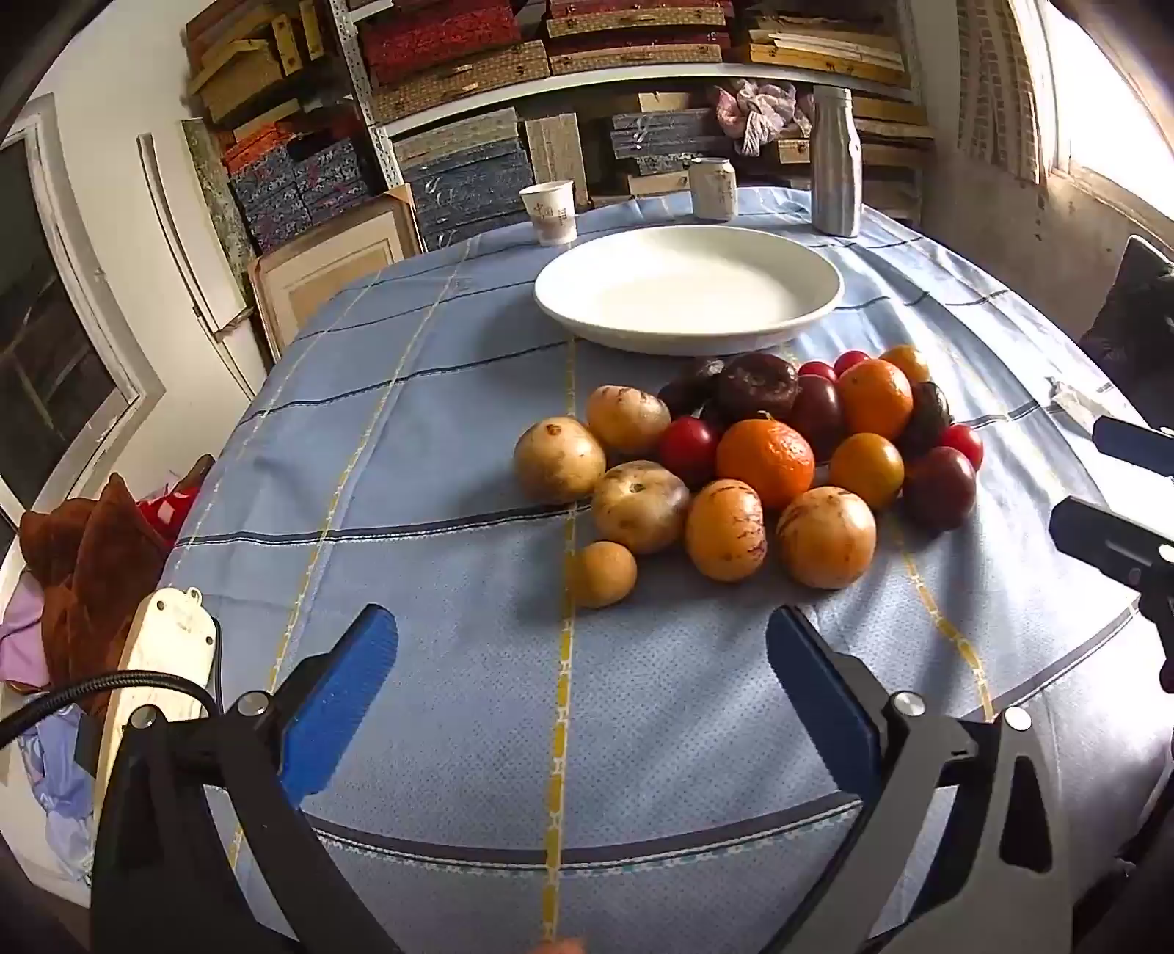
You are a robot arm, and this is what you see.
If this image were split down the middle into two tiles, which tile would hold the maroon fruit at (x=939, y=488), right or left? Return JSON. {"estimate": "right"}
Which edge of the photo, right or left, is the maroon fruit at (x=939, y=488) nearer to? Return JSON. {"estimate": "right"}
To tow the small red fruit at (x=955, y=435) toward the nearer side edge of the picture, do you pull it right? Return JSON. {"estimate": "yes"}
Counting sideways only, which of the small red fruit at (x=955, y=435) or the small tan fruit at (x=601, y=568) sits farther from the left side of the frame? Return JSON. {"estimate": "the small red fruit"}
